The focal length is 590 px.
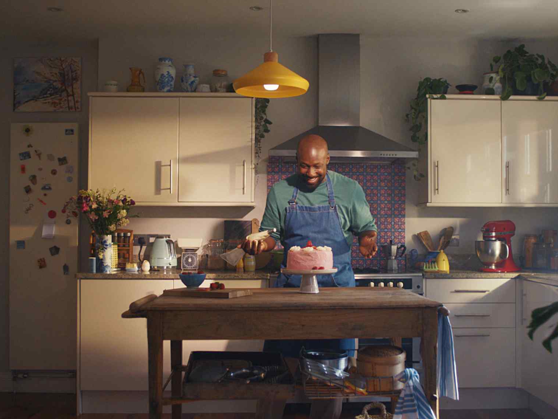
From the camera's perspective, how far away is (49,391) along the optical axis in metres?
4.42

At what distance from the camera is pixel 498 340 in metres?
3.93

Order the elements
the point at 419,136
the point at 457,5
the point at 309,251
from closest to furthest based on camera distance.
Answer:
the point at 309,251 < the point at 457,5 < the point at 419,136

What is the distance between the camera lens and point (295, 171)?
4496mm

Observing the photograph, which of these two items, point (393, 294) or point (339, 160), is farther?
point (339, 160)

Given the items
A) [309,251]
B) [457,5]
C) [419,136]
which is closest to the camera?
[309,251]

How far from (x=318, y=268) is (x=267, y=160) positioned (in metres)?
2.13

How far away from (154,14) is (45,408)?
2796 millimetres

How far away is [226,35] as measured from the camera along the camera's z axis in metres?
4.51

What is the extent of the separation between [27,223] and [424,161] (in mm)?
3001

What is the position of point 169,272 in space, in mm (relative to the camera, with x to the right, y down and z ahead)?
(-737, 429, 3976)

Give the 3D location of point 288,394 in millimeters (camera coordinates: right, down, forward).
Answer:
(34, 682, 2169)

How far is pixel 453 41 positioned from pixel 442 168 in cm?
109

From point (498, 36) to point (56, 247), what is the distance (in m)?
3.69

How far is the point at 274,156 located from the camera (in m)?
4.25

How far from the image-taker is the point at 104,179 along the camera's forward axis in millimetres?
4191

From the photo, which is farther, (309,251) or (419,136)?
(419,136)

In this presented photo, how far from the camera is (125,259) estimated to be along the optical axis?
4.20 m

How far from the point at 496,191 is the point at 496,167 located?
177 mm

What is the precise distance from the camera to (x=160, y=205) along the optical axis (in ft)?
14.1

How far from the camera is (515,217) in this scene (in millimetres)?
4567

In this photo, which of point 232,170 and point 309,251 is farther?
point 232,170

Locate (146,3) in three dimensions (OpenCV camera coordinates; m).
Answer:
(-0.85, -1.33, 3.82)
